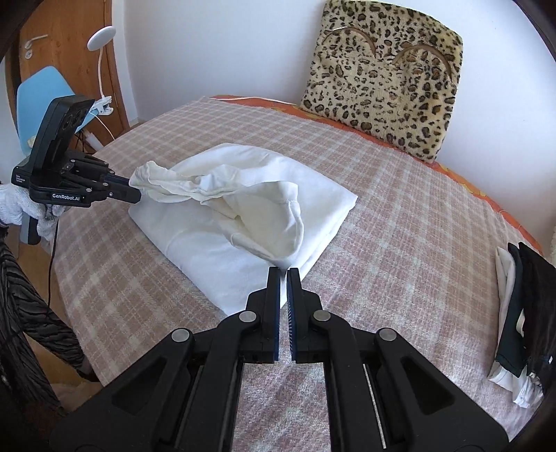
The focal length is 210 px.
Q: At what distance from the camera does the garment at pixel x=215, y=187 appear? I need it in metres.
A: 0.185 metres.
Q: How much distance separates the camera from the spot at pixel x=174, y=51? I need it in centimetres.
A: 73.1 centimetres.
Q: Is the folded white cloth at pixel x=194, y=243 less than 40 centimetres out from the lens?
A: Yes.
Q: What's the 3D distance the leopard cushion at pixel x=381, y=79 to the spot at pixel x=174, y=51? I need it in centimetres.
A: 98.4 centimetres.
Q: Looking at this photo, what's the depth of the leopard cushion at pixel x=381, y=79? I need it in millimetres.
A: 371 millimetres.
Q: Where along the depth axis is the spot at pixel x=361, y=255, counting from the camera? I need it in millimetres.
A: 221 millimetres.
